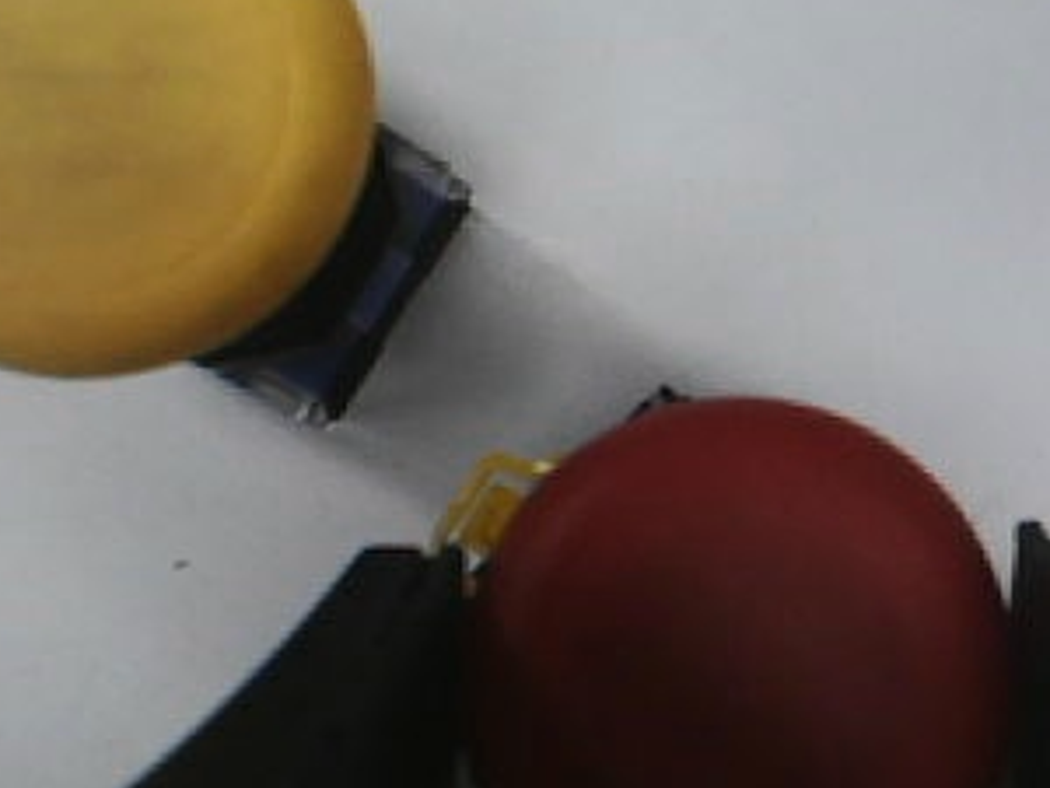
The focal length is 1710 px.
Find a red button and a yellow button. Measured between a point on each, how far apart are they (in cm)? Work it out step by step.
Red button: pixel (740, 642), depth: about 11.4 cm
Yellow button: pixel (85, 103), depth: about 11.6 cm
Offset across the image: about 5.7 cm
Depth offset = 11.6 - 11.4 = 0.2 cm
Total distance = sqrt(offset across the image^2 + depth offset^2) = sqrt(5.7^2 + 0.2^2) = 5.7 cm
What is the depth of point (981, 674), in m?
0.116
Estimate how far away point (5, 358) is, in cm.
11.7
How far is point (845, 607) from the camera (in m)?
0.114
